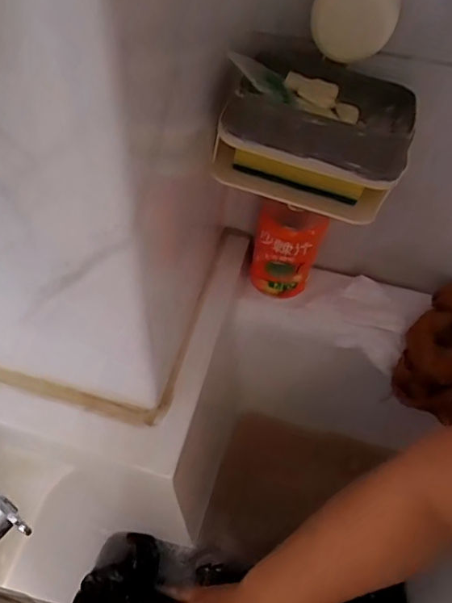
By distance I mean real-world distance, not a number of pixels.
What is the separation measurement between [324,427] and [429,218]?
28.0cm

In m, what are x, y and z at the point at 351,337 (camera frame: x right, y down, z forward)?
(0.125, 0.037, 0.494)

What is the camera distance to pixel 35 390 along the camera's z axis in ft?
1.354

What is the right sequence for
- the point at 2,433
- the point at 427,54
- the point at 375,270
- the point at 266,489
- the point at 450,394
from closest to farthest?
the point at 427,54 < the point at 2,433 < the point at 450,394 < the point at 375,270 < the point at 266,489

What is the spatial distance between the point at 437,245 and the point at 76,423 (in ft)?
1.220

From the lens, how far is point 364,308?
1.654 ft

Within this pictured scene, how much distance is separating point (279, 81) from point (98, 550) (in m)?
0.469

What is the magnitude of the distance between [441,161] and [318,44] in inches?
5.57

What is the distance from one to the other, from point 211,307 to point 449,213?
9.20 inches

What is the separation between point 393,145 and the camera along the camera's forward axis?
31.7 centimetres

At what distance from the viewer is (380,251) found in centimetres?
50.4

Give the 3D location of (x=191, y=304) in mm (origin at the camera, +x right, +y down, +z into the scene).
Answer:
(-36, 5, 494)

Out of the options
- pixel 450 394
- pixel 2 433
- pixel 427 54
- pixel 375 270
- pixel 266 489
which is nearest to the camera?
pixel 427 54

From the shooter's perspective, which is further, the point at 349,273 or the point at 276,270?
the point at 349,273

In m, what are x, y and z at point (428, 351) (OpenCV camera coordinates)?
(0.191, 0.049, 0.471)

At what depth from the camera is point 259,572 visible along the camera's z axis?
1.419 ft

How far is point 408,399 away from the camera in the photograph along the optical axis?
485 mm

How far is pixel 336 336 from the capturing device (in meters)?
0.497

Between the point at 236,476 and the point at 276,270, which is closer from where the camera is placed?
the point at 276,270

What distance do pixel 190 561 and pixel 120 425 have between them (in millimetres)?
205

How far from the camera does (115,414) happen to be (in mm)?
402

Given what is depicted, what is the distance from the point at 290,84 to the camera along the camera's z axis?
0.363m

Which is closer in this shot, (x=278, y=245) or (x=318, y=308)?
(x=278, y=245)
